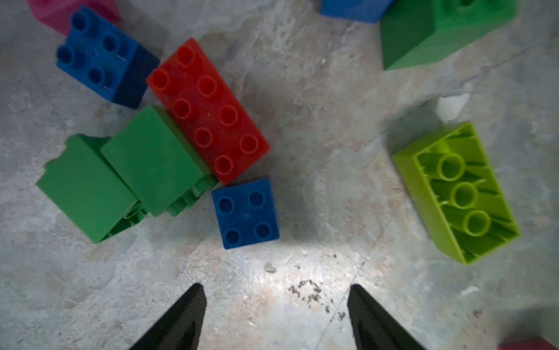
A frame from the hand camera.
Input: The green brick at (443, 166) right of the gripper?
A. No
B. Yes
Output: B.
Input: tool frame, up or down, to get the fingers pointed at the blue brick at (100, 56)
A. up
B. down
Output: A.
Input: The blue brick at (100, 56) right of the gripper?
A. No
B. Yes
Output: A.
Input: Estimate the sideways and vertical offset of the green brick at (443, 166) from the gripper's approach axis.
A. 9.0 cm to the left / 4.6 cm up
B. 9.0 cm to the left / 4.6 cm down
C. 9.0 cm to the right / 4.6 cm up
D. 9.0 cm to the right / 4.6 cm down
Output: C.
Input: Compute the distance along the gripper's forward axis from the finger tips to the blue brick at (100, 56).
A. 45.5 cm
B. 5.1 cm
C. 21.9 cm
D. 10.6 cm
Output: B.
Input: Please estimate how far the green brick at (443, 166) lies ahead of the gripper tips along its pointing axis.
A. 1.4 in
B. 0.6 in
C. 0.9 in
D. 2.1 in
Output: A.
